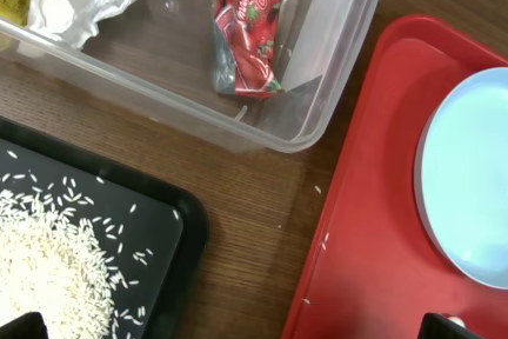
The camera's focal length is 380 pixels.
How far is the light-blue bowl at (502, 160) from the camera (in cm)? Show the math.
Actual size: about 18.8 cm
Opposite edges: (503, 68), (503, 288)
Apparent size = 288 - 68 = 220 px
Distance = focal length * actual size / apparent size = 380 * 18.8 / 220 = 32.5 cm
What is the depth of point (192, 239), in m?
0.264
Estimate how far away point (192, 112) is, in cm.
17.4
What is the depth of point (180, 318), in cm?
26.3
